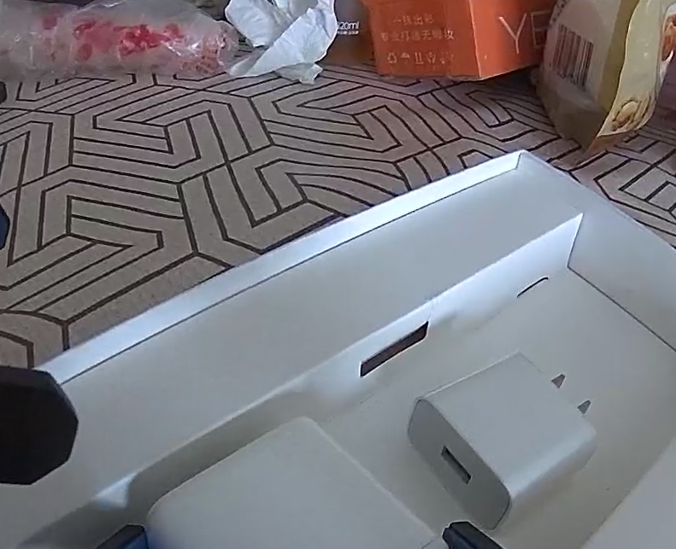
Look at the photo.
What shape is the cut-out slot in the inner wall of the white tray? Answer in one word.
Rectangular

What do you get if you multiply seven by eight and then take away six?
Fifty

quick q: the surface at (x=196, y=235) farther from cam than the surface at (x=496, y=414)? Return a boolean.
true

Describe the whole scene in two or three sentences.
An open white box holds a white plug adapter and another white object with rounded corners. It rests on a surface with a dark geometric line pattern. Behind it are a clear plastic bag with something red inside, a crumpled white tissue, an orange package and a yellowish bag.

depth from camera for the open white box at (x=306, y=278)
0.20m

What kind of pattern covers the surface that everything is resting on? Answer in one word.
Geometric

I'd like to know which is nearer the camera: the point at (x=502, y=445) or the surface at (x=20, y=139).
the point at (x=502, y=445)

